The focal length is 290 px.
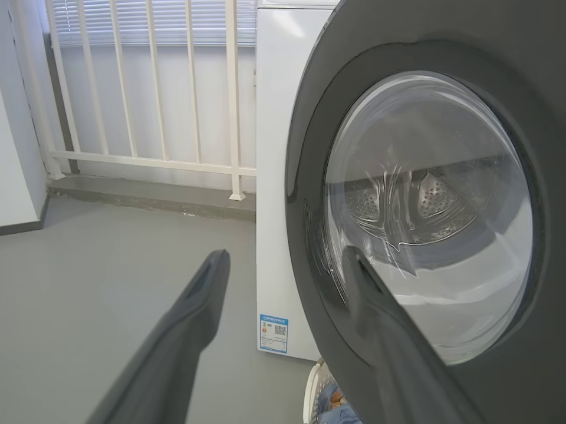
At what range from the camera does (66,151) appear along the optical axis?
1472 mm

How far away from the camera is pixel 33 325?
0.746 meters

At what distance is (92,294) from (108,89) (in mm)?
941

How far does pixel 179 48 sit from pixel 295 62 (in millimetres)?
992

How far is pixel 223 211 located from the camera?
1.342 m

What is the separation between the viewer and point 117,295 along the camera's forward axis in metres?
0.861

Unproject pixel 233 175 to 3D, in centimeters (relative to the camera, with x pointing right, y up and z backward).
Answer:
(-22.7, 16.9, -135.2)

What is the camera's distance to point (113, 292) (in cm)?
87.6

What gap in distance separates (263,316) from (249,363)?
0.418ft

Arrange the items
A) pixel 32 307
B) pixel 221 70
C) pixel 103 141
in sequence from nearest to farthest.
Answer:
pixel 32 307
pixel 221 70
pixel 103 141

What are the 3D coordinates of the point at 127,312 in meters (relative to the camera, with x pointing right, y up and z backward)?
(-0.418, -0.271, -0.800)

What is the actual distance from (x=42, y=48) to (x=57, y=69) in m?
0.110

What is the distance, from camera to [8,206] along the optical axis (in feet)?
3.588

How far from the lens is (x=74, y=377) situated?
0.619m

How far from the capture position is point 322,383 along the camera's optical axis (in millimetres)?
514

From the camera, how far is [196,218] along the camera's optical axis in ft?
4.425

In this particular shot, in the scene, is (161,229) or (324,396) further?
(161,229)

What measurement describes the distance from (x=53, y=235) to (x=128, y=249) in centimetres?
34.9

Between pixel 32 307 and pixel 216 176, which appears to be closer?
pixel 32 307

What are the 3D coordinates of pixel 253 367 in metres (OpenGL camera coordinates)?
(-0.066, -0.342, -0.655)

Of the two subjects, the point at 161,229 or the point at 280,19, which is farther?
the point at 161,229

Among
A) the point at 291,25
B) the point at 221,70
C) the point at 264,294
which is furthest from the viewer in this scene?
the point at 221,70

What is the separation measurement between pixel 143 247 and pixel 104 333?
0.424m
